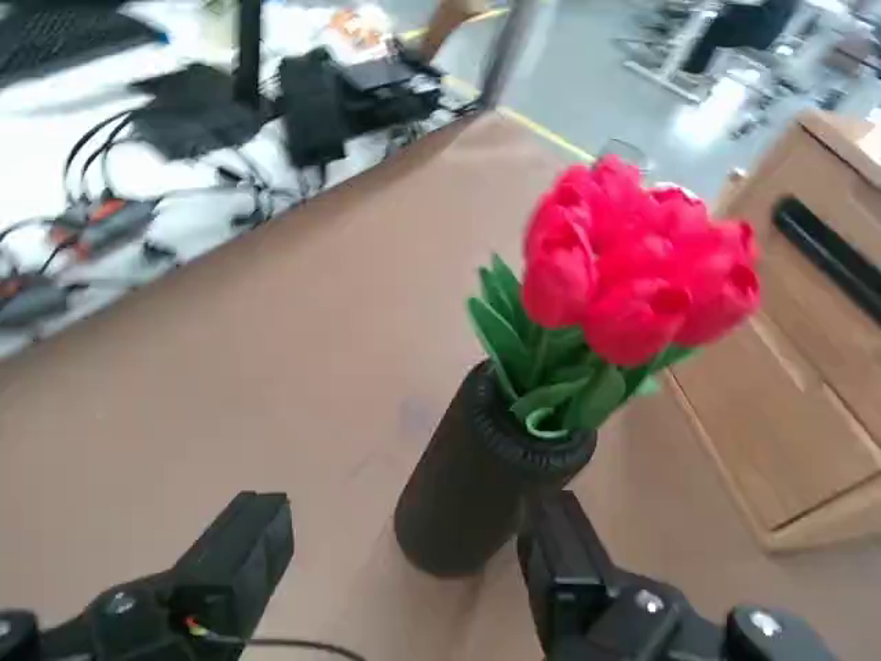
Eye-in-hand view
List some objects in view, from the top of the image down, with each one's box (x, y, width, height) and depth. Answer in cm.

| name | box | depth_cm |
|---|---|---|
| black monitor stand | [233, 0, 30, 112] | 78.3 |
| black keyboard | [0, 7, 165, 78] | 76.8 |
| wooden drawer box | [672, 114, 209, 435] | 54.5 |
| red tulip bouquet | [468, 157, 292, 282] | 22.5 |
| black vase | [395, 362, 202, 215] | 34.9 |

